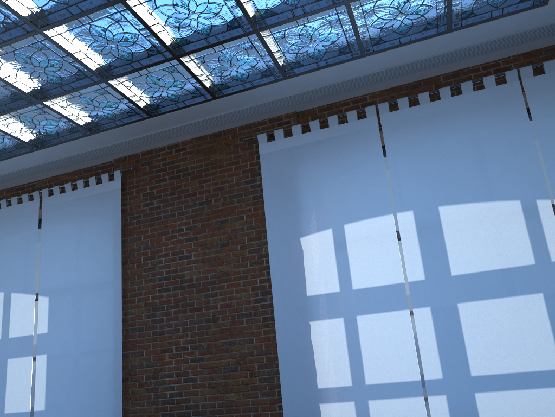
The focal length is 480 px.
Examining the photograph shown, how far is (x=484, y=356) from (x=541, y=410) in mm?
564

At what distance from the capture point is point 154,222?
5.66 meters

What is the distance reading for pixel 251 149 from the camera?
17.8 feet

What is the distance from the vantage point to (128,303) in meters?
5.52

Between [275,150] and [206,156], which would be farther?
[206,156]

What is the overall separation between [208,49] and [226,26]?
1.07 feet

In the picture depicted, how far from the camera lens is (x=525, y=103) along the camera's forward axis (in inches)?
190

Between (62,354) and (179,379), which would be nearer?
(179,379)

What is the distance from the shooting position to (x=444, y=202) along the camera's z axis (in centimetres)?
451

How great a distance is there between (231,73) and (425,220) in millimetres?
2304

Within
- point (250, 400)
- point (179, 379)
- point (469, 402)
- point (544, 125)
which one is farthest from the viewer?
point (179, 379)

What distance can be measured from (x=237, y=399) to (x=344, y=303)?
146 cm

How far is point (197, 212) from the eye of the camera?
5.48 m

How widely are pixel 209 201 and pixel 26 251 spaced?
8.46ft

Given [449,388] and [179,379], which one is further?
[179,379]

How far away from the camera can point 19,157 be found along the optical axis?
5805 millimetres

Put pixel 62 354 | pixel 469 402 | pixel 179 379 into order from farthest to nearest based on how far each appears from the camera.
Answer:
1. pixel 62 354
2. pixel 179 379
3. pixel 469 402

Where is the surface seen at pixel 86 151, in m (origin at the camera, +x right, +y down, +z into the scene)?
(-2.30, -0.91, 5.79)

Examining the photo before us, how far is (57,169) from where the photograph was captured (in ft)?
20.4

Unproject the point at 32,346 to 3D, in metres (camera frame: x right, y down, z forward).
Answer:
(-2.94, 1.42, 5.75)

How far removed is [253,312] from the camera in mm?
4979

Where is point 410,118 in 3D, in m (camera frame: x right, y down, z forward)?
(1.33, -1.10, 4.81)

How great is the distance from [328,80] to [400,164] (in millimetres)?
1112
